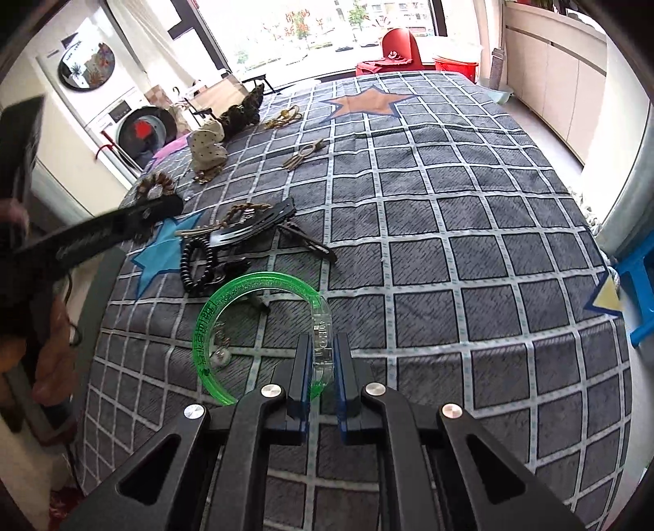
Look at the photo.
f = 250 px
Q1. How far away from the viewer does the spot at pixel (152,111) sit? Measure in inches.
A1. Somewhere near 47.1in.

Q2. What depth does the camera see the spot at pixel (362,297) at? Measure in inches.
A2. Looks like 6.1in.

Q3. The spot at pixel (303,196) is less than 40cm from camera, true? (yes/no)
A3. Yes.

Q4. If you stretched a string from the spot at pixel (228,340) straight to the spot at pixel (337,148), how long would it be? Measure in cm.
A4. Somewhere around 21.5cm.

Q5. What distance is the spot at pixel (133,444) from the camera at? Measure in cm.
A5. Estimated at 14.4cm.

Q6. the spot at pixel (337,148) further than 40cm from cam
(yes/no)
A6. No.

